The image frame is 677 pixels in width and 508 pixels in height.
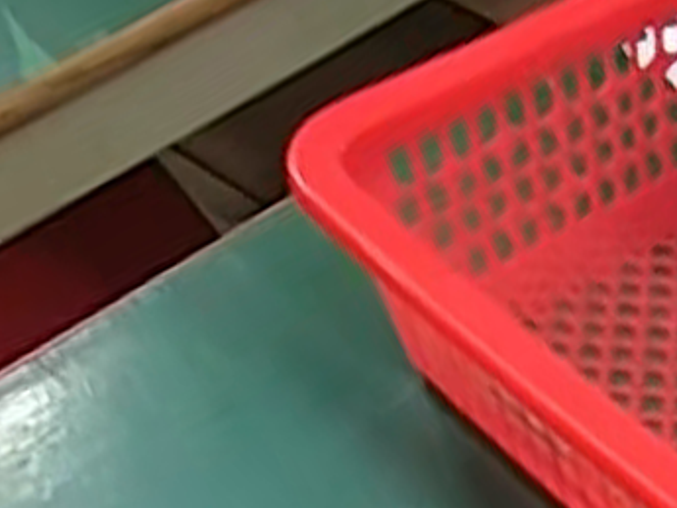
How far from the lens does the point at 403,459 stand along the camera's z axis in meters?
0.348

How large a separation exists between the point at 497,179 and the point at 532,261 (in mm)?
28

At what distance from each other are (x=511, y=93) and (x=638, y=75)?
4.2 centimetres

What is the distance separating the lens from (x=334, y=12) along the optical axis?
567mm

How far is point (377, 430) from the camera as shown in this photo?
0.355 metres

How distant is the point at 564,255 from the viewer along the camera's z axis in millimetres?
390

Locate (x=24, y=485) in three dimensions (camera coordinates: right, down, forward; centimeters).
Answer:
(-7.1, 5.3, 35.7)

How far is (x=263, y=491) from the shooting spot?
34.1 centimetres

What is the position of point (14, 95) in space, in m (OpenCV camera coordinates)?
(-0.096, -0.047, 0.474)

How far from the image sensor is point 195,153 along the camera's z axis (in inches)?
21.60

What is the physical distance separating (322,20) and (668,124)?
0.194 m

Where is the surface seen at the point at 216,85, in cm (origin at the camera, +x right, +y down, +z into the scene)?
(-4.1, -5.8, 54.0)

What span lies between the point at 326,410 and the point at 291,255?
0.058m

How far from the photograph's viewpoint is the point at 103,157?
1.696 ft

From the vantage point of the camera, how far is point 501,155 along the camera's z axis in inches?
14.51

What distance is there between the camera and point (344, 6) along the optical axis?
0.572 meters
